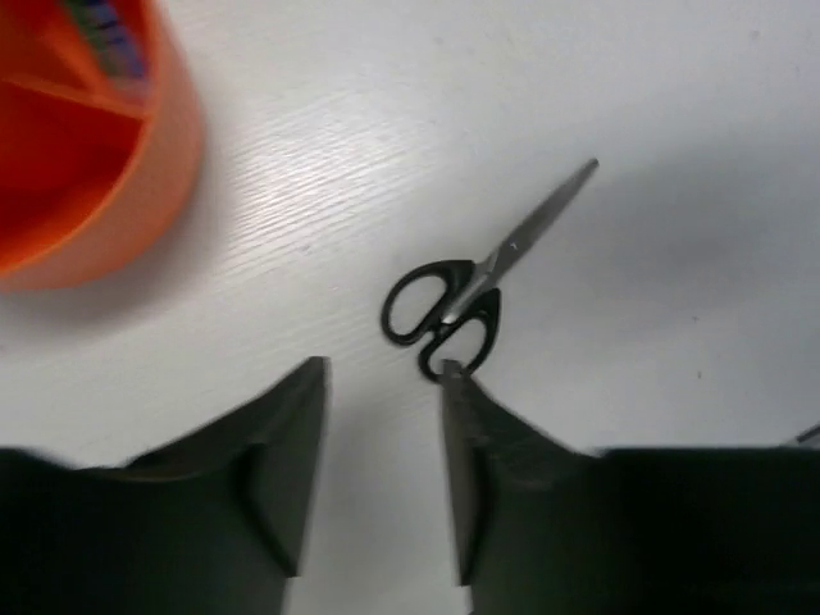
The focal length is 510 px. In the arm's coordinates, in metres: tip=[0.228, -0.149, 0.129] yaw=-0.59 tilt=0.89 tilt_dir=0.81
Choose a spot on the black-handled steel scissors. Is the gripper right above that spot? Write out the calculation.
Black-handled steel scissors: pixel (470, 297)
Spot straight below the gripper: (343, 340)
Error right in the picture: about 0.068 m
Error up in the picture: about 0.023 m
Picture right, in the arm's axes = (cos(yaw), sin(yaw)) = (cos(-0.59), sin(-0.59)) = (0.831, -0.556)
Picture up, in the arm's axes = (-sin(yaw), cos(yaw)) = (0.556, 0.831)
Move = error right * picture right + error up * picture up = 0.068 * (0.831, -0.556) + 0.023 * (0.556, 0.831) = (0.069, -0.019) m
Target = tip + move = (0.228, -0.149) + (0.069, -0.019) = (0.297, -0.168) m
Length of the move = sqrt(0.069^2 + (-0.019)^2) = 0.072 m
Lined up (within 0.02 m)? 0.072 >= 0.02, so no
